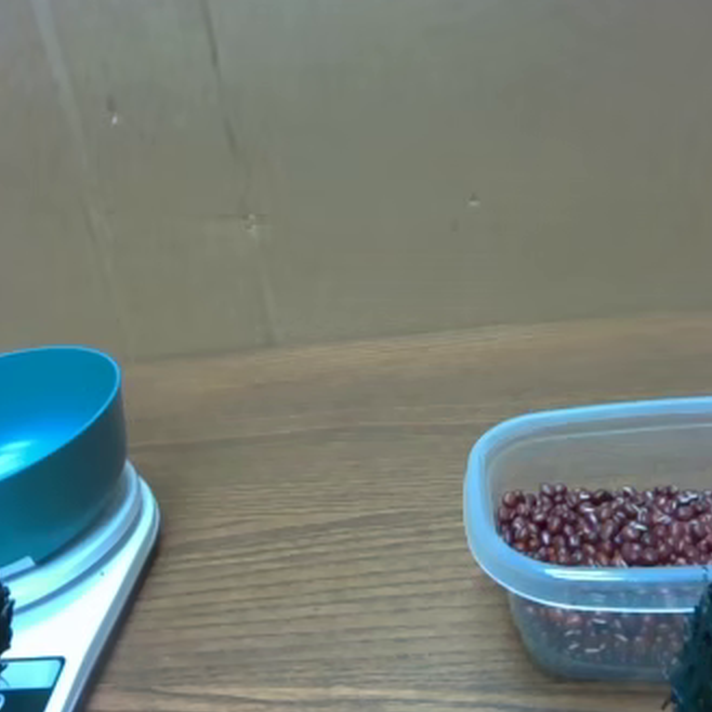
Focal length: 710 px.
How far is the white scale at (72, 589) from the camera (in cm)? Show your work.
Actual size ~ 5.8 cm
Edges: (5, 583), (111, 632)
Size in pixels = sqrt((111 - 5)**2 + (632 - 583)**2) = 117 px
Depth = focal length * actual size / size in pixels = 710 * 5.8 / 117 = 35.2 cm
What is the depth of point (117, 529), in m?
0.373
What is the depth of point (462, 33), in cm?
53.0
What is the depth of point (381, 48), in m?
0.541
